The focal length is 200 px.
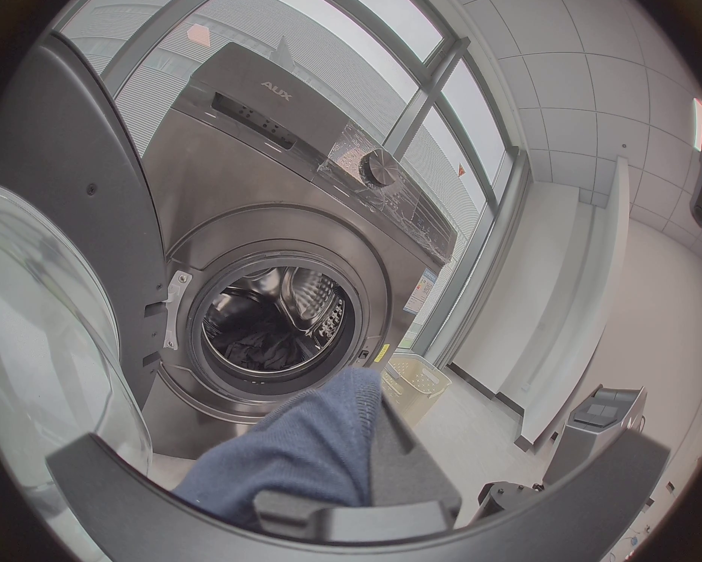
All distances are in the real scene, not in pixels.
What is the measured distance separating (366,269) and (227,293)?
1.394 feet

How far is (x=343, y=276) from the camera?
33.6 cm

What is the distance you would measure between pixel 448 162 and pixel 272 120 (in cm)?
167.6

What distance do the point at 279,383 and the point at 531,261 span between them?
2766mm

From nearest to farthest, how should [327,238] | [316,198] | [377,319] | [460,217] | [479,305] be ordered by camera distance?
[316,198] < [327,238] < [377,319] < [460,217] < [479,305]

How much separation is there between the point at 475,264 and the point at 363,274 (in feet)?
6.780

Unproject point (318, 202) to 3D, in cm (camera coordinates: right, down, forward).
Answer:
(-4.7, -11.1, 26.4)

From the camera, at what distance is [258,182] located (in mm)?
218

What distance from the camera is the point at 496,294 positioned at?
6.743 ft

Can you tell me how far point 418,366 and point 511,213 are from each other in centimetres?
207.9

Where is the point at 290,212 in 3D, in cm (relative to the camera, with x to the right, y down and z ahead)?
(-8.4, -9.5, 25.6)

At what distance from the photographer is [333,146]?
0.235m

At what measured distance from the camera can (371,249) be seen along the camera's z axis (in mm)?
339

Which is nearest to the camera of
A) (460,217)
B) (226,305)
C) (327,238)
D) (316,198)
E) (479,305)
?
(316,198)

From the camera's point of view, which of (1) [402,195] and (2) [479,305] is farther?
(2) [479,305]

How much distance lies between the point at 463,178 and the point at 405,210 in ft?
5.701

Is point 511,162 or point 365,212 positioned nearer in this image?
point 365,212

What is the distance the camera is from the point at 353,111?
2.978 feet

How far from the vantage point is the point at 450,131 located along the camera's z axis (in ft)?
4.055

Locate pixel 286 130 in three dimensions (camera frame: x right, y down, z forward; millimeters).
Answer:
(-81, -186, 198)

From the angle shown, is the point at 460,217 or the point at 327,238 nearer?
the point at 327,238

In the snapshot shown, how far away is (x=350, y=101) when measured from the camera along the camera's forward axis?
869mm

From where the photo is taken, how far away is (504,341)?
1.853 m
